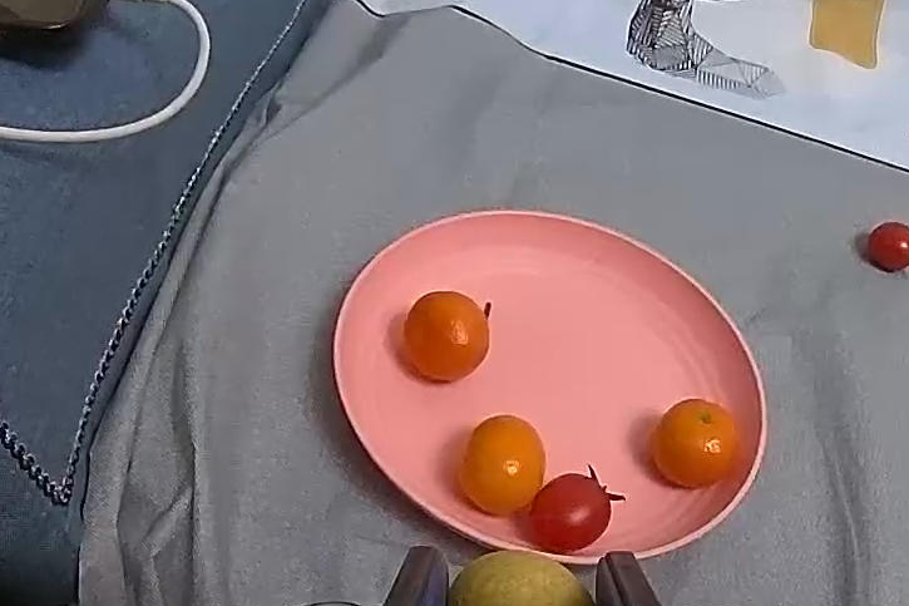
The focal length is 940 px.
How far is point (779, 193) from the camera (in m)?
0.59
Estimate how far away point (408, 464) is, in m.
0.38
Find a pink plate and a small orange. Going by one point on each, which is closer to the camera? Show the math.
Pink plate: pixel (603, 336), depth ≈ 46.2 cm
Small orange: pixel (443, 325), depth ≈ 40.5 cm
Compare the depths: 40.5 < 46.2
Closer: small orange
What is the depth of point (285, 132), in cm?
48.6
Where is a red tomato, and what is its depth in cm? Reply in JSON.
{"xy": [568, 512], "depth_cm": 36.7}
